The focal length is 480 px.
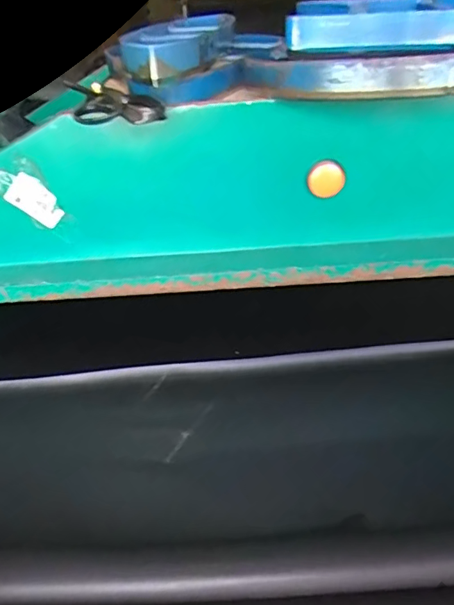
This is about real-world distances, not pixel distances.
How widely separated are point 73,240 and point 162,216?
0.673 ft

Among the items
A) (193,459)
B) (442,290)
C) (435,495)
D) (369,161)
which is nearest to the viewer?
(435,495)

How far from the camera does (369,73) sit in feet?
1.43

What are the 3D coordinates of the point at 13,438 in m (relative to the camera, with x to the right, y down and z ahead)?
(-0.247, 0.156, 0.552)

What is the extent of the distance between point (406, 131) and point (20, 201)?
643 millimetres

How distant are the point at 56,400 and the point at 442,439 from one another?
1.371 feet

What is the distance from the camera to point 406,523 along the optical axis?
1.262 feet

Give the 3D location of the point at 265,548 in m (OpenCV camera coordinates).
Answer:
(0.031, 0.200, 0.388)

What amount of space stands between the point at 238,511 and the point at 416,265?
0.35 metres

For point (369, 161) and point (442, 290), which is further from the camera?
point (369, 161)

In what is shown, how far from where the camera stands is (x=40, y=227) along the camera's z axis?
0.57 m

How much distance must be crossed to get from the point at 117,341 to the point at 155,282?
9.7 centimetres

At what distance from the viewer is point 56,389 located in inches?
22.21

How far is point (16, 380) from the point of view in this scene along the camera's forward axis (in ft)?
1.85

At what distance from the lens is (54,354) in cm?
60.8

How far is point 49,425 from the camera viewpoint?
0.56 meters

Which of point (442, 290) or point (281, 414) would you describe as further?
point (442, 290)

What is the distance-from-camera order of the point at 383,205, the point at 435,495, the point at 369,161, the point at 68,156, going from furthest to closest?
1. the point at 383,205
2. the point at 369,161
3. the point at 68,156
4. the point at 435,495

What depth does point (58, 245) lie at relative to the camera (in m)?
0.59

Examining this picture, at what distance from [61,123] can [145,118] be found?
0.386 ft

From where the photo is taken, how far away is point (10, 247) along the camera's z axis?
23.25 inches

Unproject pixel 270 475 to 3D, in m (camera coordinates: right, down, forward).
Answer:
(0.041, 0.162, 0.449)

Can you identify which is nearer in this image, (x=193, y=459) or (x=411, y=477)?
(x=411, y=477)
